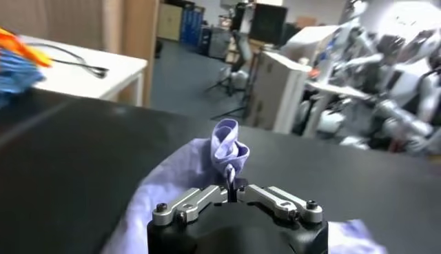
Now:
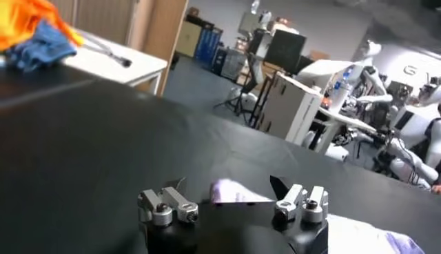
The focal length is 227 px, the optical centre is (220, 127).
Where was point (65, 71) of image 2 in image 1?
[39, 97]
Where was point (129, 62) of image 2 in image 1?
[105, 71]
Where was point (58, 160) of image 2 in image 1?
[36, 207]
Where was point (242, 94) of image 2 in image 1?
[232, 74]
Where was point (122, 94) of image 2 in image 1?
[99, 112]
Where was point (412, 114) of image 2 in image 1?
[401, 73]
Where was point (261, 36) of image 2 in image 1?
[242, 12]
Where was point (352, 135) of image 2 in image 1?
[344, 102]
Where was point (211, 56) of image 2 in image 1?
[196, 37]
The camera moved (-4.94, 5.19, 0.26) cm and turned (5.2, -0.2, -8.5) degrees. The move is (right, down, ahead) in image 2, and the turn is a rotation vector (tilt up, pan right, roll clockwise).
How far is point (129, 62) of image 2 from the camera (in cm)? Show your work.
Match in image 1: (105, 71)
Lens distortion: small
Without the rotation = (105, 71) rotated by (-5.2, 0.2, 8.5) degrees = (116, 77)
Shift in y = 77 - 62 = 15 px
Pixels from centre = 77 - 127 = -50 px
Depth = (focal length · move down - pixels from centre · move ahead) / shift = (227 · 5.19 - (-50) · 0.26) / 15 = (1178.13 - (-13)) / 15 = 1191.13 / 15 = 79.4 cm
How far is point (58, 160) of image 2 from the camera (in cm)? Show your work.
Match in image 1: (36, 207)
Lens distortion: small
Without the rotation = (36, 207) rotated by (-5.2, 0.2, 8.5) degrees = (20, 201)
Shift in y = 201 - 160 = 41 px
Pixels from centre = 201 - 127 = 74 px
Depth = (focal length · move down - pixels from centre · move ahead) / shift = (227 · 5.19 - 74 · 0.26) / 41 = (1178.13 - 19.24) / 41 = 1158.89 / 41 = 28.3 cm
